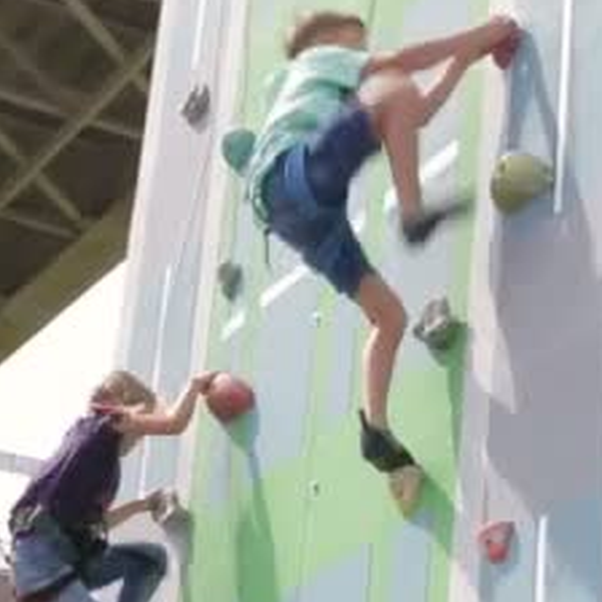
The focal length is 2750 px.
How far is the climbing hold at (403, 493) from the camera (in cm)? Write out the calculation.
Opposite edges: (406, 465), (406, 516)
Actual size: about 11.8 cm
Apparent size = 516 - 465 = 51 px
Depth = focal length * actual size / apparent size = 2750 * 11.8 / 51 = 636.3 cm
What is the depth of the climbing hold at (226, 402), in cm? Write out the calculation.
Opposite edges: (203, 398), (255, 398)
Actual size: about 14.3 cm
Apparent size = 255 - 203 = 52 px
Depth = focal length * actual size / apparent size = 2750 * 14.3 / 52 = 756.2 cm
